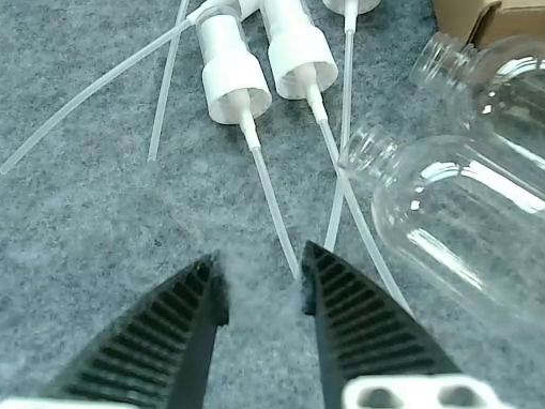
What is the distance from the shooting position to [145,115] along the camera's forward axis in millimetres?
180

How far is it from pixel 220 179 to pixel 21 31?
10.8 cm

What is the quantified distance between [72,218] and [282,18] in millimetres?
104

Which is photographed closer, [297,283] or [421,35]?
[297,283]

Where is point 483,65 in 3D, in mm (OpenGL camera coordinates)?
(68, 45, -158)

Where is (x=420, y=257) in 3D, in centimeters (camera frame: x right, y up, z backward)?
(4.7, -1.7, -15.7)

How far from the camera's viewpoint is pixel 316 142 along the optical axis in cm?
17.2

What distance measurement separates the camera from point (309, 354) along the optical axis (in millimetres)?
151

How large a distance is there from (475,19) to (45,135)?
15.5cm

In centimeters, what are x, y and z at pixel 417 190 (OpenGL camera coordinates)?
(4.8, 0.5, -16.4)

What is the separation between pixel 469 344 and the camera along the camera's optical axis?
0.491 ft

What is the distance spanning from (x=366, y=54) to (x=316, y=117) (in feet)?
0.113

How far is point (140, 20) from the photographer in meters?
0.191

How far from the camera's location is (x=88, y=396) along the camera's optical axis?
0.264 feet

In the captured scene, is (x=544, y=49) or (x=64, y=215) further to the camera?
(x=64, y=215)

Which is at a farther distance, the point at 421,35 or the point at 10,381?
the point at 421,35

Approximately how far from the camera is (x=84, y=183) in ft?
0.569

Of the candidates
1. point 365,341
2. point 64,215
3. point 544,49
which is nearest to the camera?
point 365,341

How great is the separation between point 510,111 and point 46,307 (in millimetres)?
171

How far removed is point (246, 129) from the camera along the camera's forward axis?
16.9 cm

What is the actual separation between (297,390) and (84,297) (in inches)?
2.98

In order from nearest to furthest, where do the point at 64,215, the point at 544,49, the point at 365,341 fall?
the point at 365,341, the point at 544,49, the point at 64,215

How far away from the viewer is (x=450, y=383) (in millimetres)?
78
